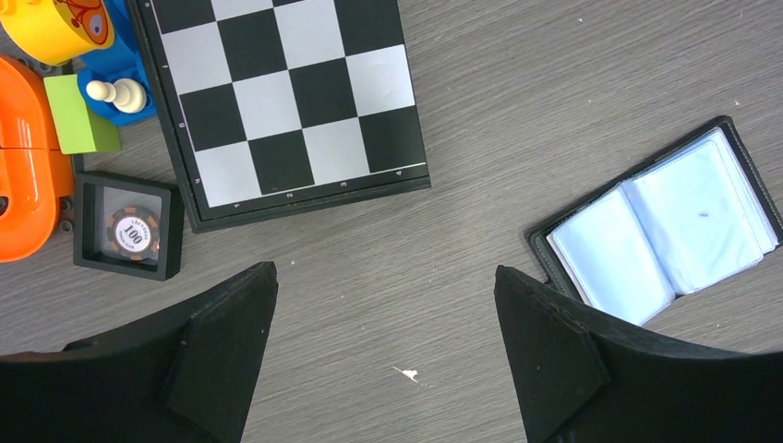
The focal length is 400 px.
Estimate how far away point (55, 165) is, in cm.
27.2
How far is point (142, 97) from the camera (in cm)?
25.4
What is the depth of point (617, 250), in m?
0.282
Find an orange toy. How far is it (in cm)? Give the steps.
Location: (36, 171)
Endpoints: (36, 77), (36, 250)
Size in the image = 250 - 77 = 173 px
True size ≈ 11.9 cm
Distance = focal length · true size / size in the image = 400 · 11.9 / 173 = 27.5 cm
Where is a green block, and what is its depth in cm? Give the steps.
Location: (88, 134)
Endpoints: (73, 75), (92, 152)
Size in the image = √((92 - 73)² + (152 - 75)²) = 79 px
True size ≈ 5.0 cm
Distance = focal length · true size / size in the image = 400 · 5.0 / 79 = 25.3 cm
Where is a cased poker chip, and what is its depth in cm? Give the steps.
Location: (134, 223)
Endpoints: (133, 206), (133, 260)
Size in the image = 260 - 206 = 54 px
True size ≈ 4.1 cm
Distance = focal length · true size / size in the image = 400 · 4.1 / 54 = 30.4 cm
